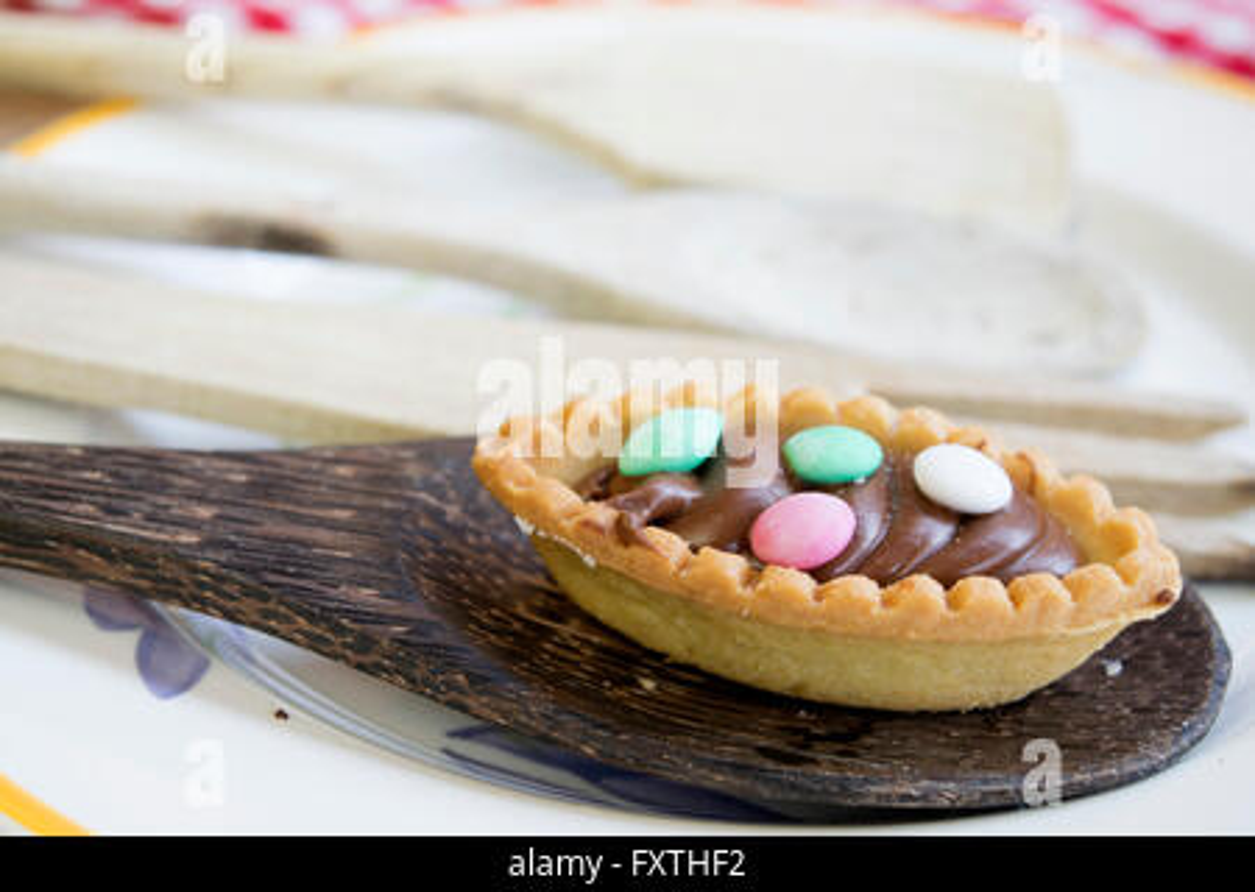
Measured point to point, the white candy at <963, 478> and the spot at pixel <787, 305> are 0.114 m apart.
The chocolate cream filling at <874, 539> is at a depth of 0.272 m.
The estimated depth of the tartlet at <843, 609> from the camera is 0.262 m.
In camera coordinates, the white candy at <963, 478> has a depth of 0.273 m.
